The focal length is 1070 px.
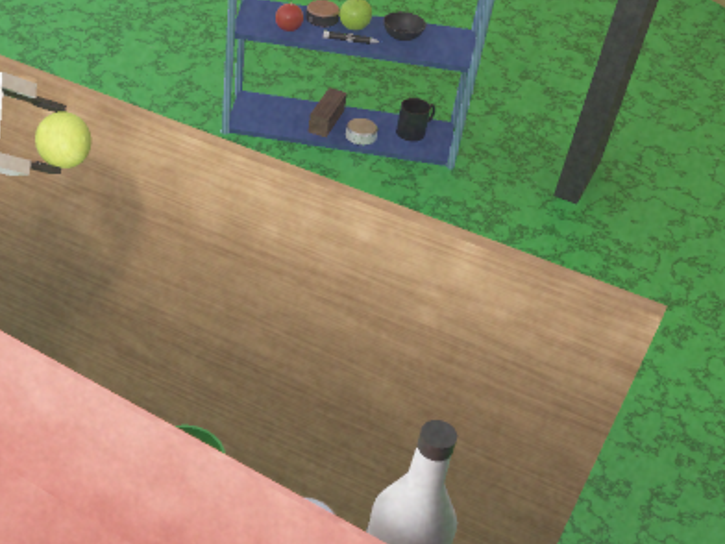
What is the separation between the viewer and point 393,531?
0.93m

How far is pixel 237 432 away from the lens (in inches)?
64.37

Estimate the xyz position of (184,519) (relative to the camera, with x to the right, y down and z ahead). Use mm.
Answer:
(-172, 239, 1016)

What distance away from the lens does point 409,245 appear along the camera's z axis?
50.40 inches

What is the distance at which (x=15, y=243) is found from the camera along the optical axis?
160.2 centimetres

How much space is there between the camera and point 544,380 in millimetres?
1312

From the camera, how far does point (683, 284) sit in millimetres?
2663

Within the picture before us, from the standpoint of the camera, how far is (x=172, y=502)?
39.72 inches

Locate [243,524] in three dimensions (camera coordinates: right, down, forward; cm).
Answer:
(-10.9, 23.2, 96.8)

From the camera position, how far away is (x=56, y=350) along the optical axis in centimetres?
172.0

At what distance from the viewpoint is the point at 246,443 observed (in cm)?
164.1
